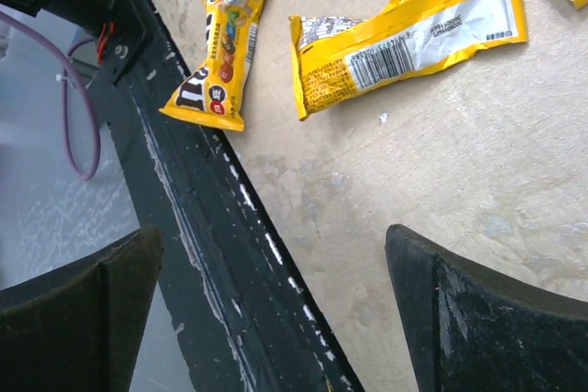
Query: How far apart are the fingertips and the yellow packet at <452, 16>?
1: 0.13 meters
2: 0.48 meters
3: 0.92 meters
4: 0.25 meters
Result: 1
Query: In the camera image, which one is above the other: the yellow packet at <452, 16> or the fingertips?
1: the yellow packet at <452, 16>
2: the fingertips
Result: 1
